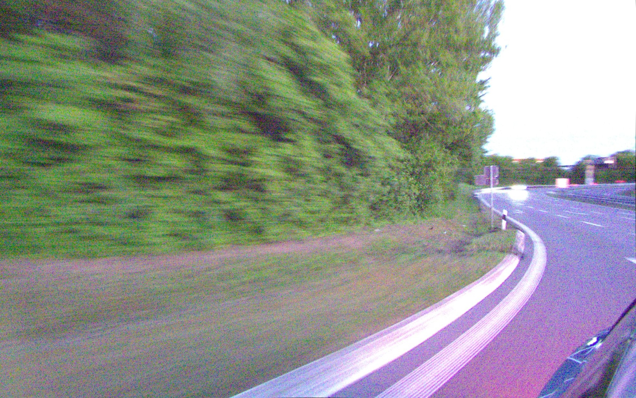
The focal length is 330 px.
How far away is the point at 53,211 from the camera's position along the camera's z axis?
547cm

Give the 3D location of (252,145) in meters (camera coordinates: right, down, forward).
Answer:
(-1.25, -0.98, 6.74)

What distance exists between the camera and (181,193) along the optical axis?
20.9 feet

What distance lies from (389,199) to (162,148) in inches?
358

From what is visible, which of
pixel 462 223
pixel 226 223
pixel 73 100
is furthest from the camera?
pixel 462 223

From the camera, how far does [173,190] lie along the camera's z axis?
7370 millimetres

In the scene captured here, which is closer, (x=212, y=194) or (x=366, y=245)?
(x=212, y=194)

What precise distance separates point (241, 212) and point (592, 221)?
786 inches

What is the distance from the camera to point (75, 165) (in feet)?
17.5

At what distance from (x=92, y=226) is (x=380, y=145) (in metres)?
7.49

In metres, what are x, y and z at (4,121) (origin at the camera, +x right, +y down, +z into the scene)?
(-4.76, -1.09, 5.05)

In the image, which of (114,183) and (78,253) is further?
(114,183)

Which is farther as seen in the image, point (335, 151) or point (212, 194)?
point (335, 151)

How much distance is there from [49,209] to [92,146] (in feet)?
3.88

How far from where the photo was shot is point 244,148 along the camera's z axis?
26.1 ft

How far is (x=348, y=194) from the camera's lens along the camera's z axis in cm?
1016

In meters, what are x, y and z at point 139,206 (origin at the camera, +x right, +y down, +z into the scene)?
(-3.15, 0.19, 5.93)

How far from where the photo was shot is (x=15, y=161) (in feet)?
17.7

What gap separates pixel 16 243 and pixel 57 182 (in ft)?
3.73

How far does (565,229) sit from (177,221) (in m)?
16.3

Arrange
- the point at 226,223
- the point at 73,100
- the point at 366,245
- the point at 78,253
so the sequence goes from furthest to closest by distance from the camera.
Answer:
the point at 366,245 > the point at 226,223 > the point at 73,100 > the point at 78,253

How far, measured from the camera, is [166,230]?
249 inches

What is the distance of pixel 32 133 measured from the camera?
515cm
